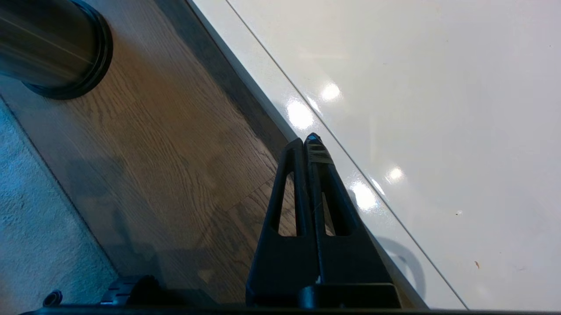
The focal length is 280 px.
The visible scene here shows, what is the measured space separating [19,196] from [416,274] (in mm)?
803

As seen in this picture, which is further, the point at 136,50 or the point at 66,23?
the point at 136,50

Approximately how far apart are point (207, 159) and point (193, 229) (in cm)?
15.3

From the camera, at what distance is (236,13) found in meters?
0.21

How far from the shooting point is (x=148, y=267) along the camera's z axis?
0.60 metres

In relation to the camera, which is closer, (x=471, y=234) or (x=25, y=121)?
(x=471, y=234)

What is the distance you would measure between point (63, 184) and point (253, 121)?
445 millimetres

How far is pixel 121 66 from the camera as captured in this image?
621 millimetres

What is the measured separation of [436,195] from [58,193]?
738 mm

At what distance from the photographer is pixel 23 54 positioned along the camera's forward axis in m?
0.48

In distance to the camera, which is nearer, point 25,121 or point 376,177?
point 376,177

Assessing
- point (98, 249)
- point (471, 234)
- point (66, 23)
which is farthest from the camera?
point (98, 249)

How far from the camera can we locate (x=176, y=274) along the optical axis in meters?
0.60

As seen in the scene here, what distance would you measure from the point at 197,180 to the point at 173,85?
0.704ft

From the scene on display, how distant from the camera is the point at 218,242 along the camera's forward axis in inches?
23.32

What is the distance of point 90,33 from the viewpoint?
0.59 m

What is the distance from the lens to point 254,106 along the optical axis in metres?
0.60

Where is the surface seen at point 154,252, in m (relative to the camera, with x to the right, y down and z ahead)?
(-0.266, 0.202, 0.601)

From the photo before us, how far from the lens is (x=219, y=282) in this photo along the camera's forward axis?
59.0 centimetres

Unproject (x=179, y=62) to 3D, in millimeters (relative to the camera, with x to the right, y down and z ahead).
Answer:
(-216, -209, 611)

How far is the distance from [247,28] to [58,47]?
0.51 metres

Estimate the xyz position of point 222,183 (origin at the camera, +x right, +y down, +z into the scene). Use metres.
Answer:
(-0.119, 0.053, 0.595)

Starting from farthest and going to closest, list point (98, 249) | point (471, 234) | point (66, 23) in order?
point (98, 249), point (66, 23), point (471, 234)
